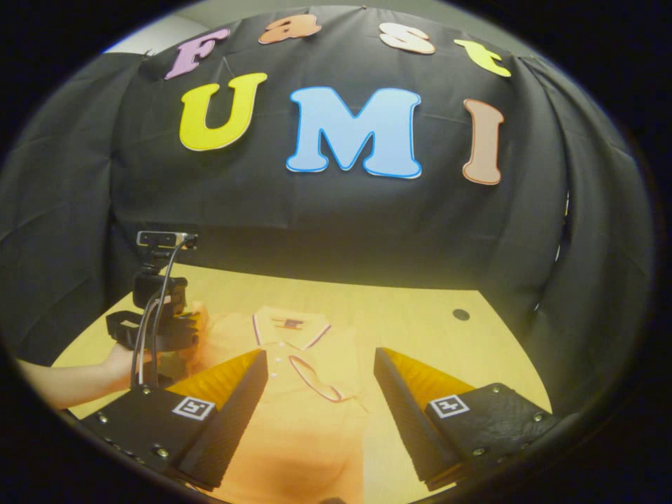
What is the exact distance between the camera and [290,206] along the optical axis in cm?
58.9

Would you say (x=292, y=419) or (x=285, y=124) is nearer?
(x=292, y=419)

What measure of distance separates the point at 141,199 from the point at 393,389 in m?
0.94

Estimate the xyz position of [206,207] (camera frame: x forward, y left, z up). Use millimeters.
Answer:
(588, 391, 158)

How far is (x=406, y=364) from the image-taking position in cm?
11.6

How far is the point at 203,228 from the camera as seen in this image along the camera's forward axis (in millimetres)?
611

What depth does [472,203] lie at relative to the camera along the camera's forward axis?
0.56m

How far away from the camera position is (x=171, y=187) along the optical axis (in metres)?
0.56

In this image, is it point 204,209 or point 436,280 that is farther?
point 436,280

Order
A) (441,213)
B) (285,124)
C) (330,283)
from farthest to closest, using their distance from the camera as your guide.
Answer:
1. (330,283)
2. (441,213)
3. (285,124)

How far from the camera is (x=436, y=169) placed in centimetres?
53.3

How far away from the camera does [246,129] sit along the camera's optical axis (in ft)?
1.66

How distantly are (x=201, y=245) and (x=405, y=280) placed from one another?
66.2cm

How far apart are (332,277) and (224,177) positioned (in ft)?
1.54

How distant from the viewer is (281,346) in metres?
0.40

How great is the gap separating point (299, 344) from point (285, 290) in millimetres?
220

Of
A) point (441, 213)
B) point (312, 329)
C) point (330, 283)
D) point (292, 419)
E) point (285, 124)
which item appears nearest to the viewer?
point (292, 419)

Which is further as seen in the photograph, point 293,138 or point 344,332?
point 293,138

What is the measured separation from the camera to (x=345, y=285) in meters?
0.66

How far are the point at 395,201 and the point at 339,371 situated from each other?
48.1 centimetres

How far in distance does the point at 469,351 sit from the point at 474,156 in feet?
1.91

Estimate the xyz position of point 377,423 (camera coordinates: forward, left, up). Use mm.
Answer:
(249, -73, -304)

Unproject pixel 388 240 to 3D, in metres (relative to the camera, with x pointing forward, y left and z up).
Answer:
(0.616, -0.147, 0.037)
